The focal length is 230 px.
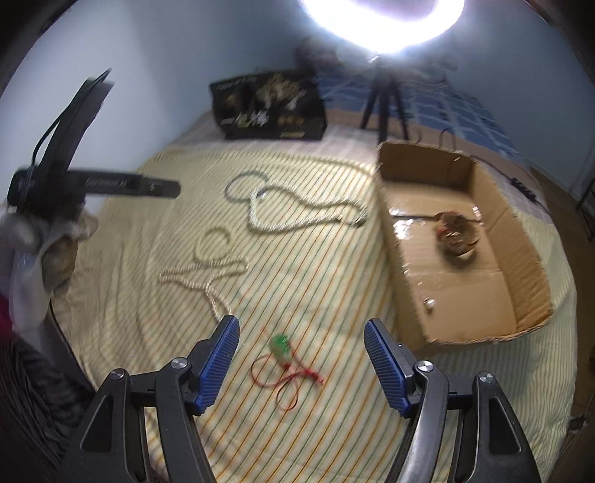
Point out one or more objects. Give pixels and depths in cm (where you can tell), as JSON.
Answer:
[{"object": "green charm", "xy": [284, 363], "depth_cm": 19.0}, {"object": "brown bracelet", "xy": [456, 234]}, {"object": "small pearl-like bead", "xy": [429, 302], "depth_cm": 19.1}]

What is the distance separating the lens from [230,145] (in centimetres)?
43.4

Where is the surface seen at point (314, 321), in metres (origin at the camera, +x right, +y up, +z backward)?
(0.014, -0.060, -0.211)

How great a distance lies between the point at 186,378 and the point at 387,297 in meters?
0.193

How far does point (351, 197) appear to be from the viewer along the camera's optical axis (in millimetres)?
300

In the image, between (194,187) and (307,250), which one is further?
(194,187)

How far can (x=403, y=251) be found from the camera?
23.7 centimetres

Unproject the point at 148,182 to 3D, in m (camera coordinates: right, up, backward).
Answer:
(-0.138, 0.070, -0.169)

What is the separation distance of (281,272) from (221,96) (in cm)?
40.9

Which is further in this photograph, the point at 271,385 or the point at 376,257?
the point at 376,257

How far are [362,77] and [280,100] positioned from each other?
809mm

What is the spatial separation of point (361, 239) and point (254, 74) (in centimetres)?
37.2

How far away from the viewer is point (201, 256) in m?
0.270

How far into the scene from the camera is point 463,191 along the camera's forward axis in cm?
28.2

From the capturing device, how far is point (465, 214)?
0.839ft

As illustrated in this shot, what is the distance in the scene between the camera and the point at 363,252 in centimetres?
24.6

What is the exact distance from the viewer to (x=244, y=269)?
0.248 meters

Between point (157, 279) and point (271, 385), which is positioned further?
point (157, 279)
